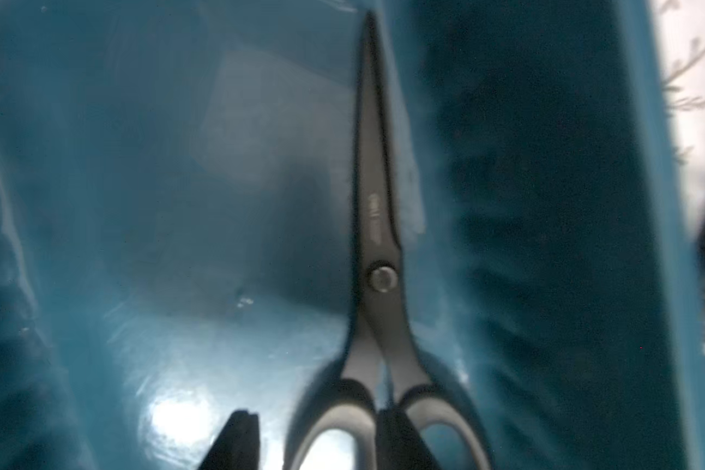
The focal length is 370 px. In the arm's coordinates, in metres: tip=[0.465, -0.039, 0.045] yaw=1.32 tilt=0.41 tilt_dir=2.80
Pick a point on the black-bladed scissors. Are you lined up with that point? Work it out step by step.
Black-bladed scissors: pixel (380, 339)
Spot straight below the gripper: (309, 375)
Offset right in the picture ≈ 0.022 m
Offset up in the picture ≈ 0.013 m
Picture right, in the arm's axes = (cos(yaw), sin(yaw)) = (cos(1.32), sin(1.32)) = (0.248, 0.969)
Picture up, in the arm's axes = (-sin(yaw), cos(yaw)) = (-0.969, 0.248)
Move = offset right * picture right + offset up * picture up = 0.022 * (0.248, 0.969) + 0.013 * (-0.969, 0.248) = (-0.007, 0.025) m
New position = tip + move = (0.465, -0.039) + (-0.007, 0.025) = (0.458, -0.014) m
Distance to move = sqrt((-0.007)^2 + 0.025^2) = 0.026 m
Lined up (within 0.02 m)? 0.026 >= 0.02, so no
